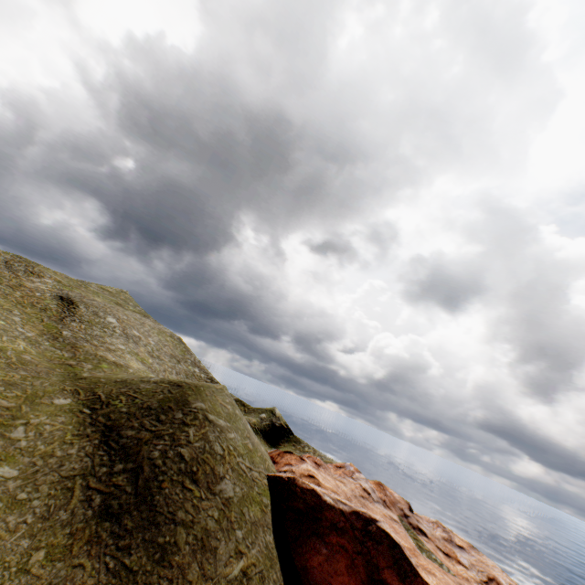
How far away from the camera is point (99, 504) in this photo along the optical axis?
16.4 meters

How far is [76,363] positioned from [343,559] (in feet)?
100

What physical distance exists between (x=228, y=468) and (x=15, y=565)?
1183 cm

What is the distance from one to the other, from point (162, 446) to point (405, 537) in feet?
84.9

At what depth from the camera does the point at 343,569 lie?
2094 cm

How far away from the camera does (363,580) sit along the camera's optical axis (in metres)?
20.7

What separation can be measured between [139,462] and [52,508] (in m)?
4.58

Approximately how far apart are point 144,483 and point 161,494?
124 centimetres

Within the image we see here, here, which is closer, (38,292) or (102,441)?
(102,441)

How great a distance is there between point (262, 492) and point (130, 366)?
22551 mm

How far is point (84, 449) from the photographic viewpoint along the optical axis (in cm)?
1902

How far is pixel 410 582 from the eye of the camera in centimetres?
2039

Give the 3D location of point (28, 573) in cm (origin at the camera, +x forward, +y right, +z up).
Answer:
(1299, -1171, -1248)

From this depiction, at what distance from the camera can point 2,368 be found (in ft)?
78.7

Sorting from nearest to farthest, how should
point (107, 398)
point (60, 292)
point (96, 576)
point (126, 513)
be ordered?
point (96, 576) < point (126, 513) < point (107, 398) < point (60, 292)

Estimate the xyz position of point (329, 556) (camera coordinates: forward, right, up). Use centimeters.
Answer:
(2150, 272, -1938)

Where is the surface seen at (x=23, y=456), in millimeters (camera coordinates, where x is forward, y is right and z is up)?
(17266, -15890, -9685)

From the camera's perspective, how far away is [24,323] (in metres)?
33.9

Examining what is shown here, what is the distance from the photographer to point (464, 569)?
1337 inches

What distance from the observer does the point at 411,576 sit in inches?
810

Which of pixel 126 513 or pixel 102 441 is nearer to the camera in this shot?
pixel 126 513

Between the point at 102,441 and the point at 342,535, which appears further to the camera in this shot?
the point at 342,535

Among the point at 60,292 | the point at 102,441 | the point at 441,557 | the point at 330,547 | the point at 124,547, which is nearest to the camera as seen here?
the point at 124,547
